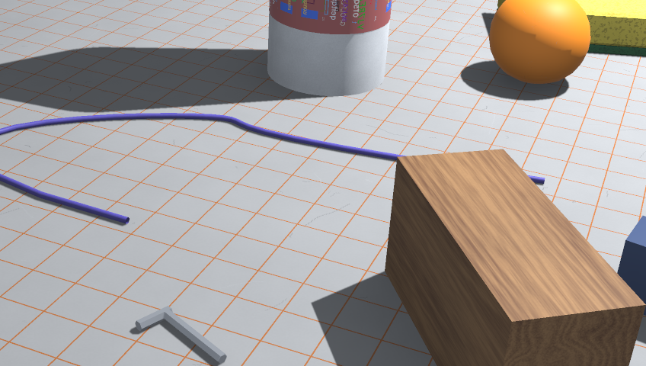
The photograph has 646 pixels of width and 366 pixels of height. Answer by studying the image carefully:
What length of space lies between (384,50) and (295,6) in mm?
67

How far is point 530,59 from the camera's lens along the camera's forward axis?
578 millimetres

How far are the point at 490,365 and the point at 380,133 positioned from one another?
9.45 inches

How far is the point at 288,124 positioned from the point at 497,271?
242 millimetres

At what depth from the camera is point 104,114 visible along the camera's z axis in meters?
0.524

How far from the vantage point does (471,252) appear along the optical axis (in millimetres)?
324

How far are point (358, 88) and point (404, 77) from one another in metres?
0.044

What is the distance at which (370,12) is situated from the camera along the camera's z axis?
555mm

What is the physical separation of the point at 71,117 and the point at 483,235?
0.276 metres

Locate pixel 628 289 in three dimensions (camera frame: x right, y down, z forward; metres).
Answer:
(0.102, 0.035, 0.310)

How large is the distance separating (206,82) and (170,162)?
10.6 cm

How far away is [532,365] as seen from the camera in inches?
11.94

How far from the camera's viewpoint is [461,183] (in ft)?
1.205

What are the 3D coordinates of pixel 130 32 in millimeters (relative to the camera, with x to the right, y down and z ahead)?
(-134, -104, 648)

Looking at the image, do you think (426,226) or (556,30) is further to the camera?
(556,30)

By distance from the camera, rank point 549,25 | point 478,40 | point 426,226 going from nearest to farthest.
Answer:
point 426,226, point 549,25, point 478,40

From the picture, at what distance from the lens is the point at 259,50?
632 millimetres

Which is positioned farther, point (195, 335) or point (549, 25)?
point (549, 25)

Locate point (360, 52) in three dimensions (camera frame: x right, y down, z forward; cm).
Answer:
(2.3, -7.9, 56.4)

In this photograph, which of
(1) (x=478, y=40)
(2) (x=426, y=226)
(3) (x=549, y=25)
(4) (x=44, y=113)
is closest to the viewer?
(2) (x=426, y=226)

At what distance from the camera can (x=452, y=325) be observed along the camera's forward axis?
1.114ft

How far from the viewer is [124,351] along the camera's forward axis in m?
0.354
